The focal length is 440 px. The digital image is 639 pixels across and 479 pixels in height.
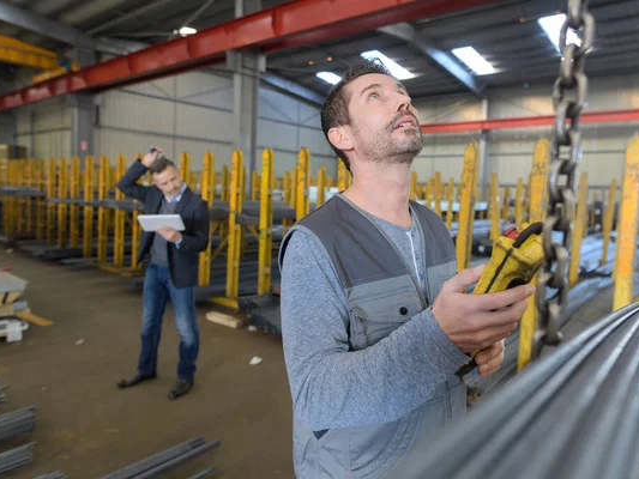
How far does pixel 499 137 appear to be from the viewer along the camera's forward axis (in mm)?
19500

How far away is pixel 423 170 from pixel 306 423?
22.3 metres

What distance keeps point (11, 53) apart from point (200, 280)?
40.2 ft

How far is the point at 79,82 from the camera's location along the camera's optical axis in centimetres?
1319

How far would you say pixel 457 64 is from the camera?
16270 mm

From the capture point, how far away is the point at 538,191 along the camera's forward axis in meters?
3.42

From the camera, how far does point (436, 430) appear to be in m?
1.23

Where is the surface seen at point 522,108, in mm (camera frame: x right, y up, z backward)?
(8683, 5622, -18649)

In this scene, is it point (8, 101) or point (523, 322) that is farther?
point (8, 101)

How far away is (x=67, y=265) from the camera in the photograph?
907cm

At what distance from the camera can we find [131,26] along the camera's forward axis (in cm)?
1470

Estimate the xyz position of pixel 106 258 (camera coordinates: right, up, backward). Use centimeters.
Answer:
(-434, -38, -916)

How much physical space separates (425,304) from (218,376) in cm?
326

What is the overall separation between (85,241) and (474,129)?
16071 millimetres

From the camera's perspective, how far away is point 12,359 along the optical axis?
440 cm

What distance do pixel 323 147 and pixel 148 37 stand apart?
1058cm

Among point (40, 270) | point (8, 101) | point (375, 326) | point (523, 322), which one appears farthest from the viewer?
point (8, 101)

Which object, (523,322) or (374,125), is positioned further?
(523,322)

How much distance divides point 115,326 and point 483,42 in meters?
13.6

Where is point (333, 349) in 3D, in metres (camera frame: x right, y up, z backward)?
(0.04, -0.26, -1.06)

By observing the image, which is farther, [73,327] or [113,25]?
[113,25]

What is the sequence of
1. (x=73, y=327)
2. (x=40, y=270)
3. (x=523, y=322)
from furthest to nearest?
(x=40, y=270), (x=73, y=327), (x=523, y=322)

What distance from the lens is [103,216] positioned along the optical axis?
9.09 m
